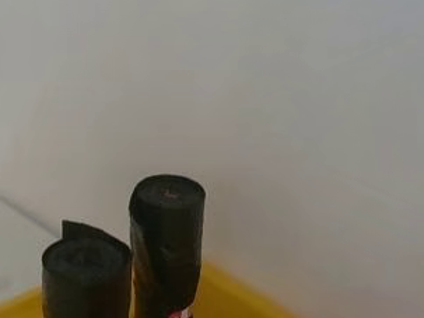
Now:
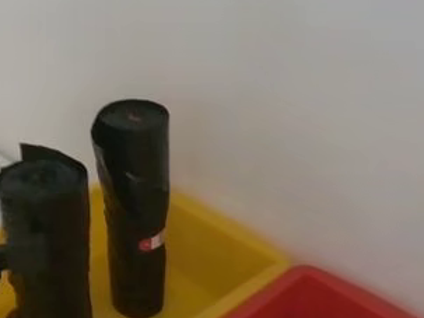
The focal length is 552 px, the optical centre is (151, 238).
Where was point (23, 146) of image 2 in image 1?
[65, 223]
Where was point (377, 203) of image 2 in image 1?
[409, 287]
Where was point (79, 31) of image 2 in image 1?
[107, 98]
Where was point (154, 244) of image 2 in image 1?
[183, 317]
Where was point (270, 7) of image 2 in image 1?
[306, 92]
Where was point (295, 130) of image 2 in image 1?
[327, 210]
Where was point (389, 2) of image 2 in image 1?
out of view
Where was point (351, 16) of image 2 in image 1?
[389, 107]
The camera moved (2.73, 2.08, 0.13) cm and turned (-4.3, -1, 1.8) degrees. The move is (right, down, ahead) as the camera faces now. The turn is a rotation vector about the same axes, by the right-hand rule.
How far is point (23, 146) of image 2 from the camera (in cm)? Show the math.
Match in image 1: (65, 223)
Lens distortion: small
Without the rotation = (65, 223) rotated by (4.3, 1, -1.8) degrees = (73, 184)
Disparity in x = 73 − 23 = 50 px
Pixels from centre = 73 − 151 = -78 px
Depth = (focal length × move right − pixels from centre × move ahead) ÷ disparity = (552 × 2.73 − (-78) × 0.13) ÷ 50 = (1506.96 − (-10.14)) ÷ 50 = 1517.1 ÷ 50 = 30.3 cm
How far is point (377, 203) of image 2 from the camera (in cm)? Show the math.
Match in image 1: (409, 287)
Lens distortion: small
Without the rotation = (409, 287) rotated by (4.3, 1, -1.8) degrees = (421, 237)
Disparity in x = 421 − 377 = 44 px
Pixels from centre = 421 − 151 = 270 px
Depth = (focal length × move right − pixels from centre × move ahead) ÷ disparity = (552 × 2.73 − 270 × 0.13) ÷ 44 = (1506.96 − 35.1) ÷ 44 = 1471.86 ÷ 44 = 33.5 cm
